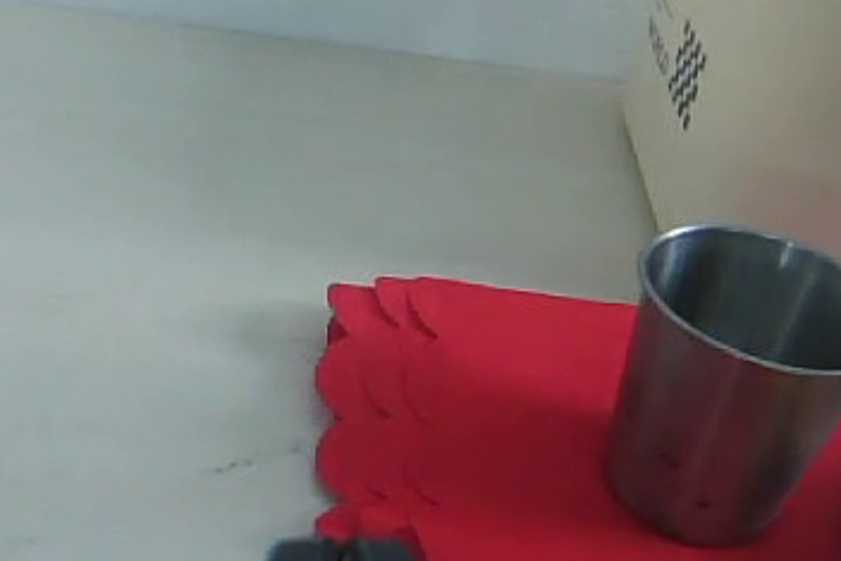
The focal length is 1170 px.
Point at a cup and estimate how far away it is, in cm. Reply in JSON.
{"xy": [749, 375], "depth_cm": 31.7}
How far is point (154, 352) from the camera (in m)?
0.415
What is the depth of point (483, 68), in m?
0.663
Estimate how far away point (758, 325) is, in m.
0.369
